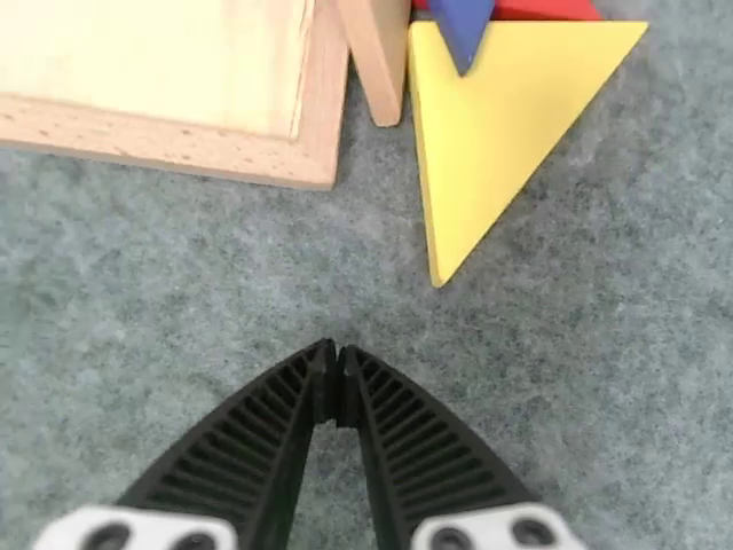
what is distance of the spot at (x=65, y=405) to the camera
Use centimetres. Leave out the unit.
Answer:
12.4
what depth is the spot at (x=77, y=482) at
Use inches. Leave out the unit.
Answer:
4.9
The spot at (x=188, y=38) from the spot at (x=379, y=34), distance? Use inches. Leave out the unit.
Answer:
2.0
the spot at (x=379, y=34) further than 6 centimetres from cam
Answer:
yes
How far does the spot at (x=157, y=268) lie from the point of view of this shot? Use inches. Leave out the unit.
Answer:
5.1
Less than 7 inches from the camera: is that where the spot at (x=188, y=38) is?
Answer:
yes
